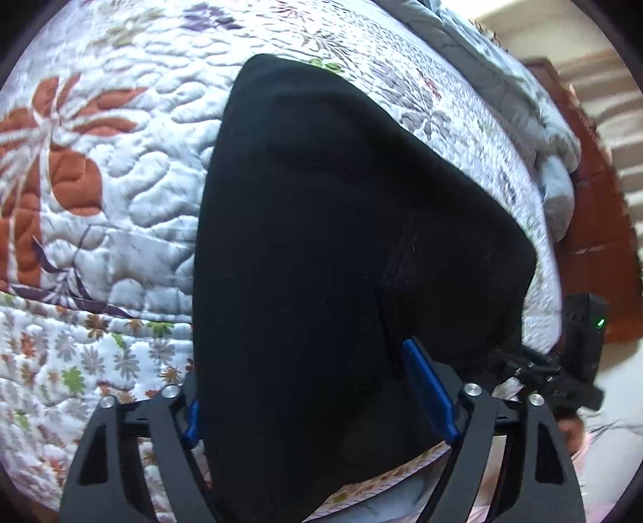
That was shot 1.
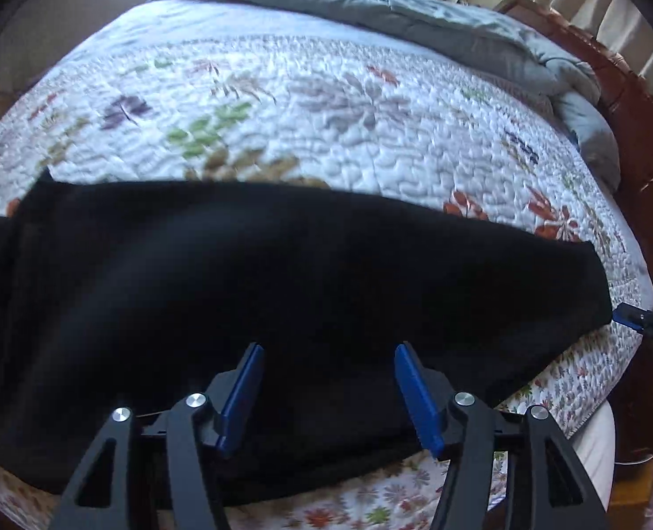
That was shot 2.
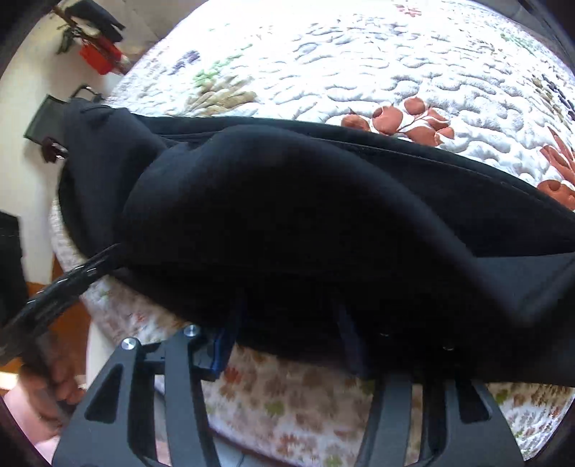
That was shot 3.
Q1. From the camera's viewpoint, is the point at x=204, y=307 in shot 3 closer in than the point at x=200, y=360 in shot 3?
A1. Nope

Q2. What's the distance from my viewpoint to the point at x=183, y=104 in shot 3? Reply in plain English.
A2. From where the picture was taken, the point at x=183, y=104 in shot 3 is about 20.7 cm away.

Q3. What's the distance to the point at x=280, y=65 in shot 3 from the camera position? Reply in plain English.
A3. The distance from the camera to the point at x=280, y=65 in shot 3 is 17.3 cm.

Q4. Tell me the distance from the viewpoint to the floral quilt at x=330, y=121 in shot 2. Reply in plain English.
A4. Seen from the camera, the floral quilt at x=330, y=121 in shot 2 lies at a depth of 24.5 cm.

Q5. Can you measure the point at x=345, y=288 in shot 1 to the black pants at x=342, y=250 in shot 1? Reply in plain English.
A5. Taking depth into account, the point at x=345, y=288 in shot 1 and the black pants at x=342, y=250 in shot 1 are 1.8 cm apart.

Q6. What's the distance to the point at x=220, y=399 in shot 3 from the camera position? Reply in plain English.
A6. Relative to the camera, the point at x=220, y=399 in shot 3 sits at a depth of 11.6 cm.

